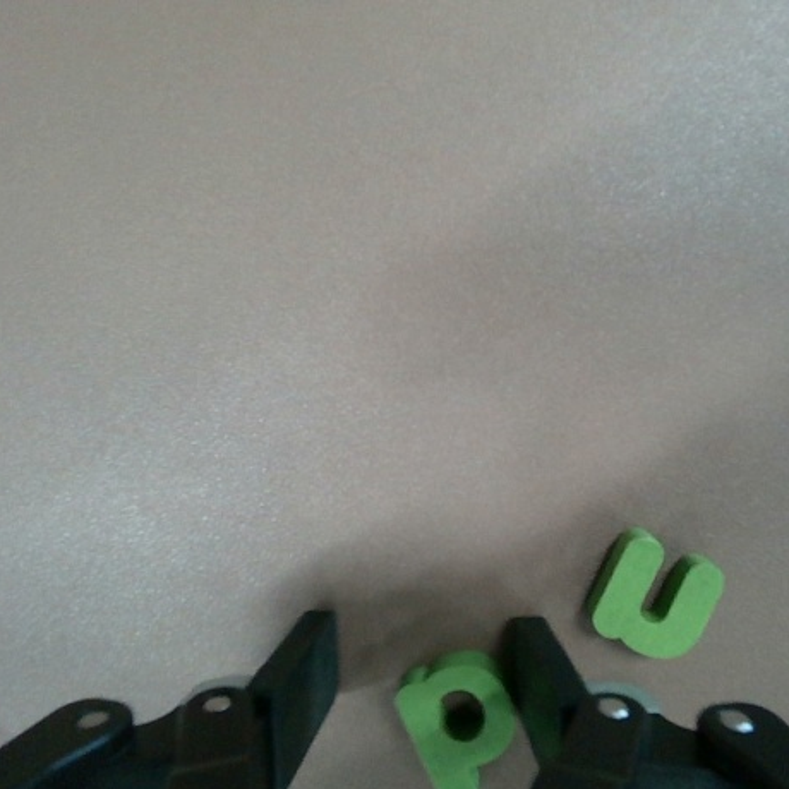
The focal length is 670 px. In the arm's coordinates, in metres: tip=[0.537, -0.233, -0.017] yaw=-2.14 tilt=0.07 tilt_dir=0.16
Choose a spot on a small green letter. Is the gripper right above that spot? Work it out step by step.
Small green letter: pixel (458, 738)
Going straight down, the gripper lands at: (425, 670)
Gap right in the image ~ 0.009 m
Gap up in the image ~ -0.008 m
Image right, in the arm's axes = (cos(yaw), sin(yaw)) = (cos(-2.14), sin(-2.14)) = (-0.539, -0.842)
Image up, in the arm's axes = (-sin(yaw), cos(yaw)) = (0.842, -0.539)
Move = gap right * image right + gap up * image up = 0.009 * (-0.539, -0.842) + (-0.008) * (0.842, -0.539) = (-0.012, -0.003) m
New position = tip + move = (0.537, -0.233) + (-0.012, -0.003) = (0.525, -0.236) m
Distance to move = sqrt((-0.012)**2 + (-0.003)**2) = 0.012 m
Lined up (within 0.02 m)? 0.012 < 0.02, so yes
